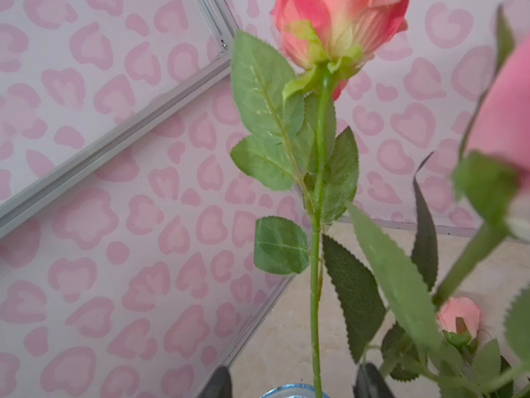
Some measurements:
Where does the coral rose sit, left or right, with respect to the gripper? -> To grasp the coral rose, the jaws have to slide right.
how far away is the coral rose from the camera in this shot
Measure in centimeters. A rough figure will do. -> As far as I can tell, the coral rose is 18 cm from the camera.
